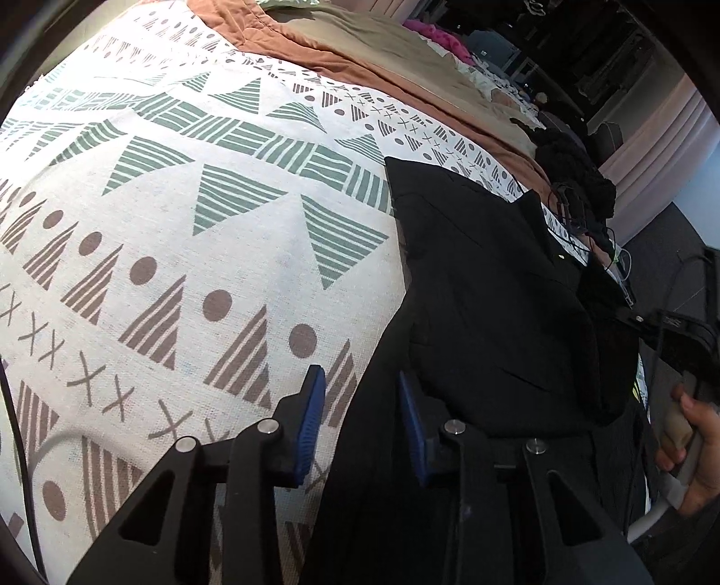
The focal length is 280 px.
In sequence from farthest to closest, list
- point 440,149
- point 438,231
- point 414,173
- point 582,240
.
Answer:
point 582,240, point 440,149, point 414,173, point 438,231

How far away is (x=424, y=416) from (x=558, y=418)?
17.7 cm

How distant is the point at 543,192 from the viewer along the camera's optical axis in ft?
1.86

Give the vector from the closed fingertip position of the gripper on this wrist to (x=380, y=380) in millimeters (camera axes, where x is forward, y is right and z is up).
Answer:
(-7, 10, 1)

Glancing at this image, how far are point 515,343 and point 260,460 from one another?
0.631ft

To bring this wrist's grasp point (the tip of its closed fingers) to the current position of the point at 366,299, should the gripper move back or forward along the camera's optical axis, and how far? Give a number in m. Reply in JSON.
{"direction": "forward", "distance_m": 0.037}

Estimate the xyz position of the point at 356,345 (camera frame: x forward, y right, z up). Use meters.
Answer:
(0.148, -0.001, -0.022)

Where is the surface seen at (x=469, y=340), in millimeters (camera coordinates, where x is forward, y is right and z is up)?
(162, 68, -22)

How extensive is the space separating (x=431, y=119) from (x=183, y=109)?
1.343 feet

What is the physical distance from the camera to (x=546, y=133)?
2.096 ft

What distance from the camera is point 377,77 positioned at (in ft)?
1.47

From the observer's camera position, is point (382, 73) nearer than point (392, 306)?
No

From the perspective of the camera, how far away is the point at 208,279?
0.416ft

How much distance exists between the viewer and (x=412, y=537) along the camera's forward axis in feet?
0.28

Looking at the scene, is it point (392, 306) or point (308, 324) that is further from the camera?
point (392, 306)

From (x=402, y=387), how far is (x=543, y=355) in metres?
0.17

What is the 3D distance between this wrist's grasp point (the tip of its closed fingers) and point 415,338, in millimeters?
36

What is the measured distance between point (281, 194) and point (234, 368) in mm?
129

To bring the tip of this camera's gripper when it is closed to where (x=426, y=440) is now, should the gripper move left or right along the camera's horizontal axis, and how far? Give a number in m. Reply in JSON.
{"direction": "right", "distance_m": 0.021}

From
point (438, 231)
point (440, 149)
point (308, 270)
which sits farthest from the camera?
point (440, 149)

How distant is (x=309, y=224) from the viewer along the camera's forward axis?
0.18 m

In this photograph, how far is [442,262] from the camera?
7.60 inches

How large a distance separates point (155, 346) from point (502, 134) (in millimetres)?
815

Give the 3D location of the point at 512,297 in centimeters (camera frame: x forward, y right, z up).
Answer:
(21.9, 13.6, 0.7)

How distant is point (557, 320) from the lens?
0.24 m

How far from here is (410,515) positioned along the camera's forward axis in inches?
3.63
